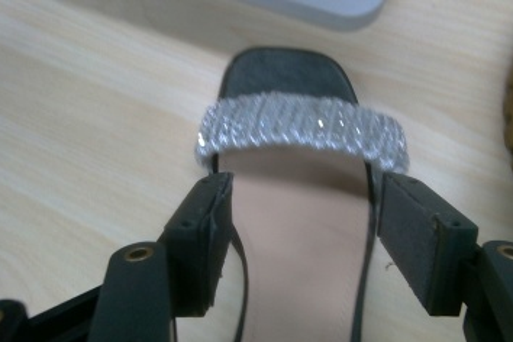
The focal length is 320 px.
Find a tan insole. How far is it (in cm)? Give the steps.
Pixel: (315, 276)
Edge pixels: (244, 247), (365, 247)
Apparent size = 365 - 244 = 121 px
True size ≈ 5.7 cm
Depth = focal length × true size / apparent size = 320 × 5.7 / 121 = 15.1 cm
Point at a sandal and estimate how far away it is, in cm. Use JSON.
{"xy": [300, 207], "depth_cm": 15.5}
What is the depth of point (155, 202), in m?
0.176
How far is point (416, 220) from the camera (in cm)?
7.9
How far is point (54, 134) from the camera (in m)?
0.193
